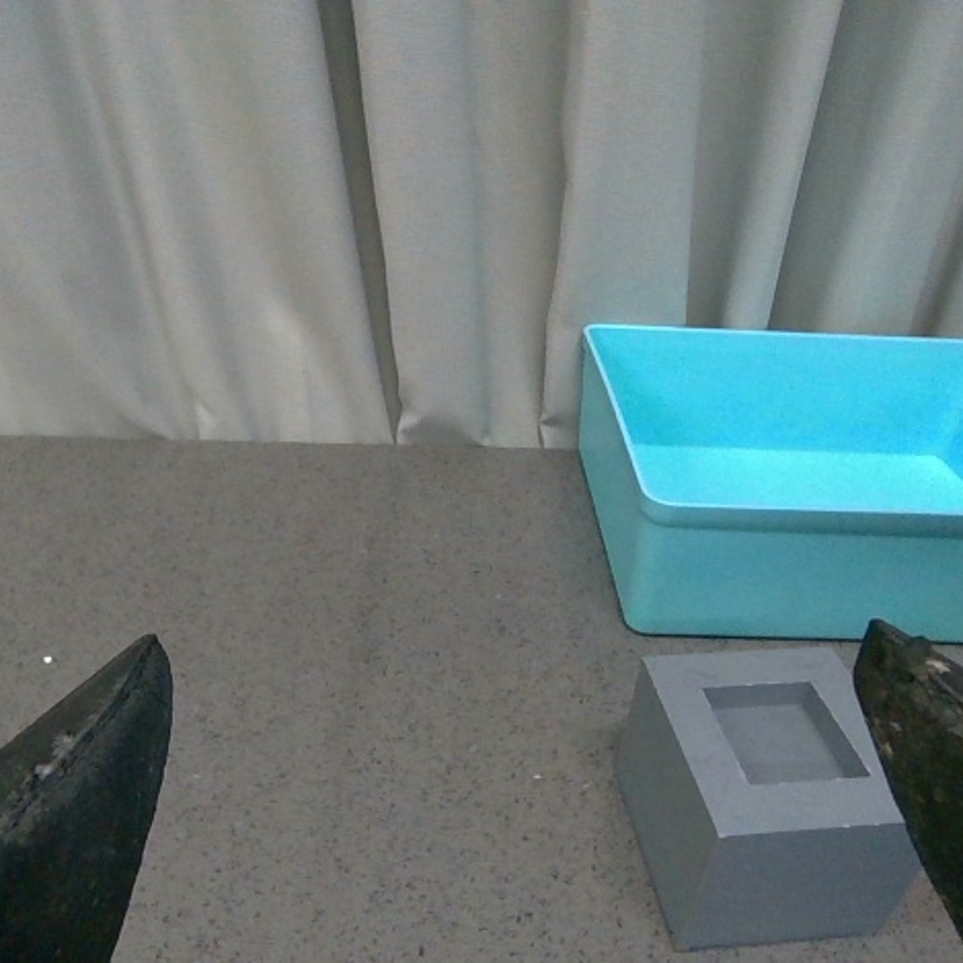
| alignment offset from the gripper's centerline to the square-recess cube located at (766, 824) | 113 millimeters right / 179 millimeters down |
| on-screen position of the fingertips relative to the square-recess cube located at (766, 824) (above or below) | above |
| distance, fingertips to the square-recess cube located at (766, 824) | 241 millimeters |
